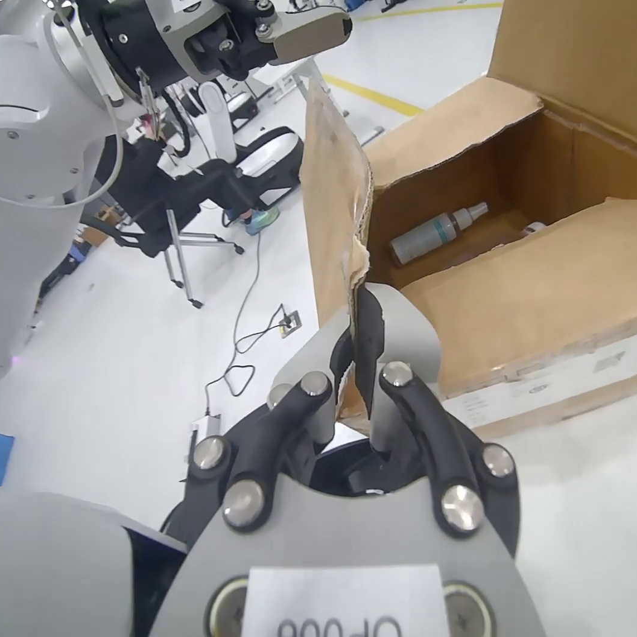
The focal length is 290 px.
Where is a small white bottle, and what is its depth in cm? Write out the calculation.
Location: (446, 226)
Endpoints: (393, 254), (487, 206)
Span in the image = √((487 − 393)² + (254 − 206)²) = 106 px
True span ≈ 13.5 cm
Distance from the camera = focal length × true span ÷ span in the image = 290 × 13.5 ÷ 106 = 36.9 cm
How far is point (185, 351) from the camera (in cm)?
170.5
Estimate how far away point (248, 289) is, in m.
1.740
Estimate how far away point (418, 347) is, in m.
0.093
